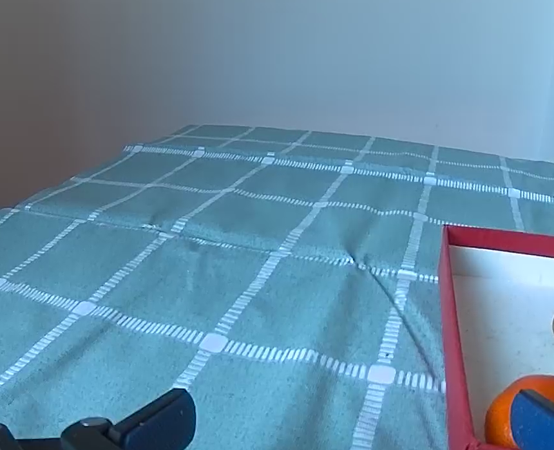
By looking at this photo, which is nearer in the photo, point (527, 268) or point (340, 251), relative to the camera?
point (527, 268)

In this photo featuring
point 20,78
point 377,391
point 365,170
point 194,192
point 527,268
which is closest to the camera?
point 377,391

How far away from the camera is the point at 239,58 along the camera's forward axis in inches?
33.24

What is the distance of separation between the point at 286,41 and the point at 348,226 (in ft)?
1.817

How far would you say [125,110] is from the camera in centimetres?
89.7

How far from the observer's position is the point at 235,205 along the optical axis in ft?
1.390

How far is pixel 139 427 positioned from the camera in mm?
102

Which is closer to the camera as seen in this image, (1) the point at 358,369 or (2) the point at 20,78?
(1) the point at 358,369

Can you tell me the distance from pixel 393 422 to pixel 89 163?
89.6cm

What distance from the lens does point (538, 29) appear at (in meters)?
0.727

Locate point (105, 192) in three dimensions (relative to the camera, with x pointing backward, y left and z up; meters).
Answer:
(-0.472, 0.176, 0.036)

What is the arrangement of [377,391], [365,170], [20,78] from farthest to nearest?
[20,78] → [365,170] → [377,391]

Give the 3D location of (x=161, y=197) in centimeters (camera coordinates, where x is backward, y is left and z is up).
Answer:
(-44.8, 11.0, 2.7)

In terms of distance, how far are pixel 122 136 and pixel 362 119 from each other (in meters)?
0.467

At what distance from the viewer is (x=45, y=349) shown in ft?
0.784

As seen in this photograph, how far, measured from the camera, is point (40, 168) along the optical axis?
3.113 feet

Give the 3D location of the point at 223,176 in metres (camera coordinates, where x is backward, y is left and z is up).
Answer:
(-0.507, 0.057, 0.052)

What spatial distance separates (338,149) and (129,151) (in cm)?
27.3

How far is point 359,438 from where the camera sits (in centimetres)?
18.4

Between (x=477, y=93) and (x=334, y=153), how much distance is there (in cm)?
38.5

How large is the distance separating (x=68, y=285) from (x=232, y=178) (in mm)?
232

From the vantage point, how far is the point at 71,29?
84.0 cm
